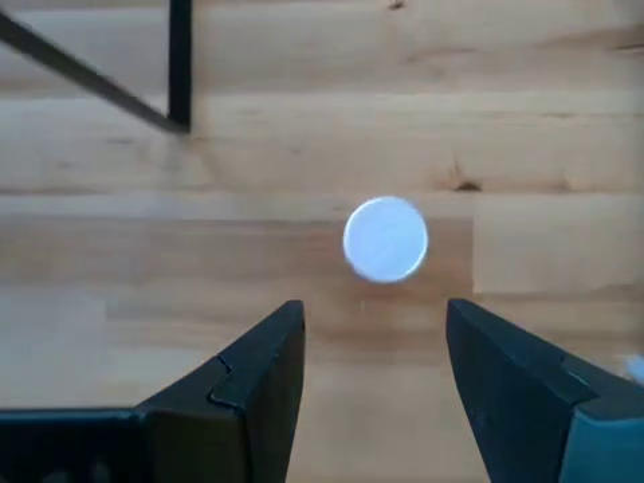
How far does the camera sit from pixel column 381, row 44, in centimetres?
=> roughly 20.6 cm
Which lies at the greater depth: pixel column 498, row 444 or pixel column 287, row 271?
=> pixel column 287, row 271
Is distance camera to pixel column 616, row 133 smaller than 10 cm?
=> no
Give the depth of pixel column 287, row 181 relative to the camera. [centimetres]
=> roughly 20.8 cm
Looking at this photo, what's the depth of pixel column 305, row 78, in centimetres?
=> roughly 20.9 cm
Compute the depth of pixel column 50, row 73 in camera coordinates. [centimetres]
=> roughly 22.2 cm
